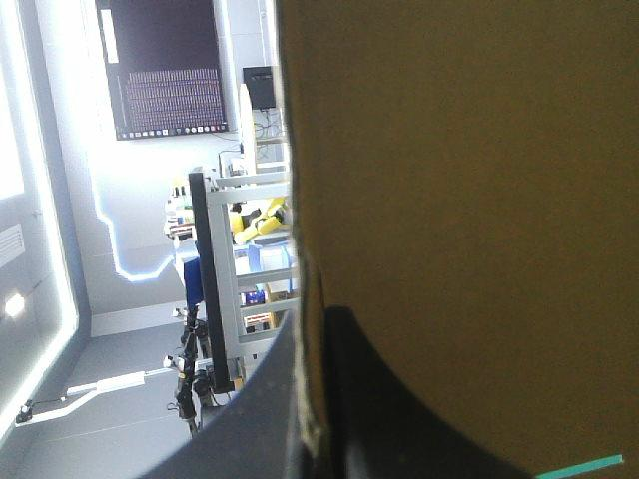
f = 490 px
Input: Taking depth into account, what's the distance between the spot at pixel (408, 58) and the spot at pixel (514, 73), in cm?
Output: 3.9 cm.
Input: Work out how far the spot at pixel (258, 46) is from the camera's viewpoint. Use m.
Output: 4.420 m.
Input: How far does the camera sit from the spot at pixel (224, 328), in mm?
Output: 1633 mm.
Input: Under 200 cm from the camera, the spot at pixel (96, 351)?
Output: No.
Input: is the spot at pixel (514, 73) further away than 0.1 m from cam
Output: Yes.
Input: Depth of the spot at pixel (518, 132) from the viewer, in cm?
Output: 17.3 cm.
